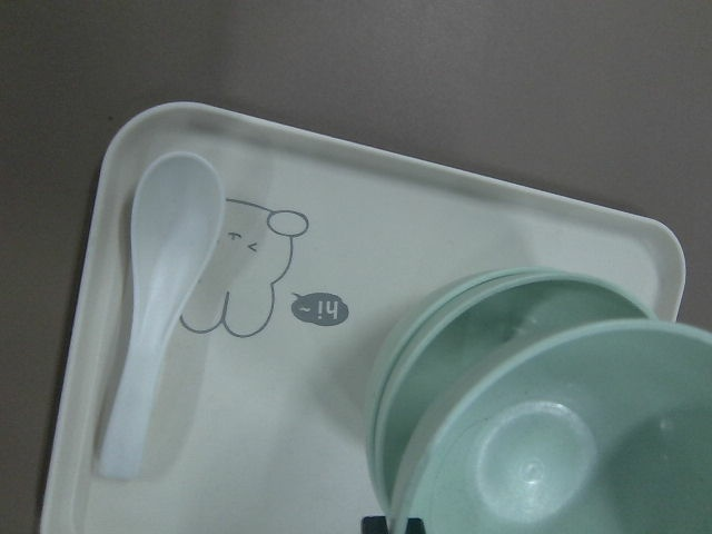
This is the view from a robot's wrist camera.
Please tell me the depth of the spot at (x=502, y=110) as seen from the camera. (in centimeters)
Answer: 26.6 cm
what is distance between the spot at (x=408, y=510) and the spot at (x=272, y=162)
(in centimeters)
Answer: 15.6 cm
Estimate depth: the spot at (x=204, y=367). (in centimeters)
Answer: 24.0 cm
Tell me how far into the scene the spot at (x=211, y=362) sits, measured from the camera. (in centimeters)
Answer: 24.1 cm
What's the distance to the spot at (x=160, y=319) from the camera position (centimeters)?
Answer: 22.2 cm
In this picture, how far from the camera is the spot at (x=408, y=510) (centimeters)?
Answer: 15.8 cm
